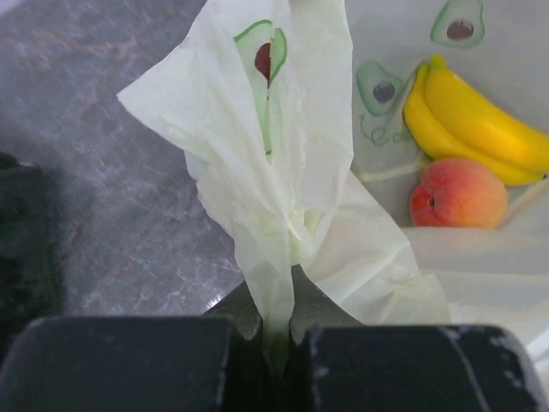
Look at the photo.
Say the depth of the point at (x=70, y=149).
34.9 centimetres.
How far is the peach from me, looking through this camera?
28.9 centimetres.
